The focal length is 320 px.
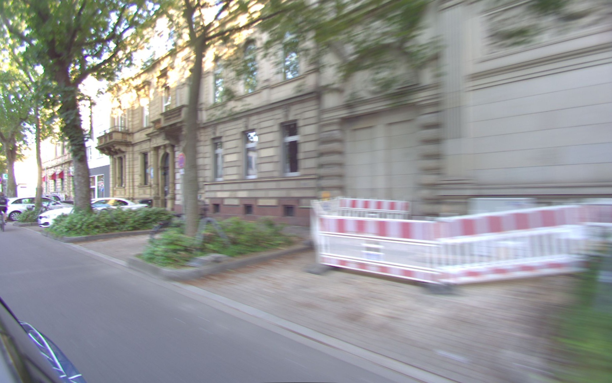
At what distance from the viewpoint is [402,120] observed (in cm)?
977

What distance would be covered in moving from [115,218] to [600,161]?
14039 millimetres

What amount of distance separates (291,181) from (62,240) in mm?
7917

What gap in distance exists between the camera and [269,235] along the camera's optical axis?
303 inches

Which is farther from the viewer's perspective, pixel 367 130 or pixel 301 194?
pixel 301 194

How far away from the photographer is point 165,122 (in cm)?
1740

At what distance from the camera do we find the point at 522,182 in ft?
24.7

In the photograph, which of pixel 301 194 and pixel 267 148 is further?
pixel 267 148

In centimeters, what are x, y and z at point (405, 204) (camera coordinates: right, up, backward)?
(314, -41, -956)

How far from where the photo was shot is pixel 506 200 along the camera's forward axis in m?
7.19

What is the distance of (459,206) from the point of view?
26.7 ft

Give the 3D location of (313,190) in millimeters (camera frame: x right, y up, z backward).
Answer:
(459, 10, -11774)

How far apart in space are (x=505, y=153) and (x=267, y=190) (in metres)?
8.58

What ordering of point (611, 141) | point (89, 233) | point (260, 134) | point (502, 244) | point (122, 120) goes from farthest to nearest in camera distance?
point (122, 120) > point (260, 134) > point (89, 233) > point (611, 141) > point (502, 244)

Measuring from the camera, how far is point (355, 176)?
10962 mm

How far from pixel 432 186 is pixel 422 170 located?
0.59 m

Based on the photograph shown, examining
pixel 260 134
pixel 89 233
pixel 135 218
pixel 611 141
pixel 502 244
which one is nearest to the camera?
pixel 502 244

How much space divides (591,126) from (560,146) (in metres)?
0.64

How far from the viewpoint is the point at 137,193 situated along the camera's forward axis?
22.4 m

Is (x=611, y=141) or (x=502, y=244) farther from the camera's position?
(x=611, y=141)

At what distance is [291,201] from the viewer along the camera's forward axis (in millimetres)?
12389

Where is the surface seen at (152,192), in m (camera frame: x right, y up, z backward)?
(-9.39, -0.15, -20.09)

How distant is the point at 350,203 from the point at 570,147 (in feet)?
18.3
